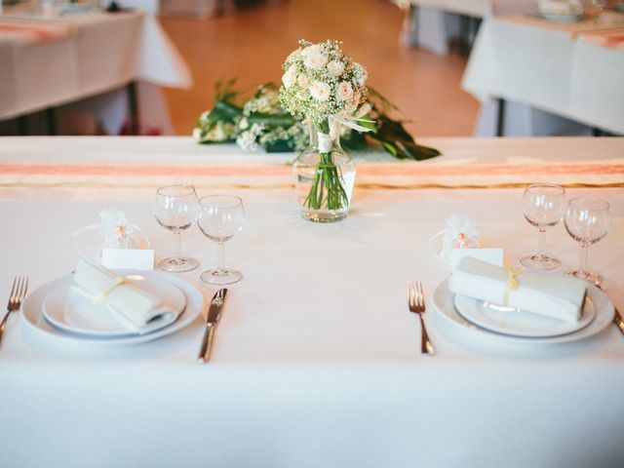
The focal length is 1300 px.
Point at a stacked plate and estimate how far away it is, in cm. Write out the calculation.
Pixel: (101, 321)
Edges: (23, 315), (203, 303)
Apparent size = sqrt((203 - 23)**2 + (315 - 303)**2) = 180 px
Actual size ~ 26.2 cm
Distance = focal length * actual size / apparent size = 1300 * 26.2 / 180 = 189.2 cm
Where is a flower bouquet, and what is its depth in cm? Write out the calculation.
Pixel: (294, 129)
Edges: (199, 117), (439, 152)
Apparent size = sqrt((439 - 199)**2 + (152 - 117)**2) = 243 px
Actual size ~ 52.0 cm
Distance = focal length * actual size / apparent size = 1300 * 52.0 / 243 = 278.2 cm
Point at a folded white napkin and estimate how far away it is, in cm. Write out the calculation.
Pixel: (520, 289)
Edges: (450, 275), (583, 301)
Apparent size = sqrt((583 - 450)**2 + (301 - 275)**2) = 136 px
Actual size ~ 19.4 cm
Distance = focal length * actual size / apparent size = 1300 * 19.4 / 136 = 185.4 cm
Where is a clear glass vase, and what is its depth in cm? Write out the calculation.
Pixel: (324, 176)
Edges: (324, 129), (324, 221)
Apparent size = 221 - 129 = 92 px
Actual size ~ 16.6 cm
Distance = focal length * actual size / apparent size = 1300 * 16.6 / 92 = 234.6 cm
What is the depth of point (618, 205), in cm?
248.8
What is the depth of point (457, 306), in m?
1.910
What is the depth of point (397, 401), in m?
1.818
